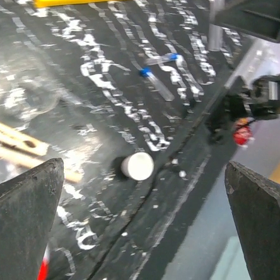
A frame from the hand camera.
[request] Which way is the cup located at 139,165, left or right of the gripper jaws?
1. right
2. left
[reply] 2
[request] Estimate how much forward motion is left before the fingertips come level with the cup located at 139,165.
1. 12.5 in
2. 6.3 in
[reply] 2
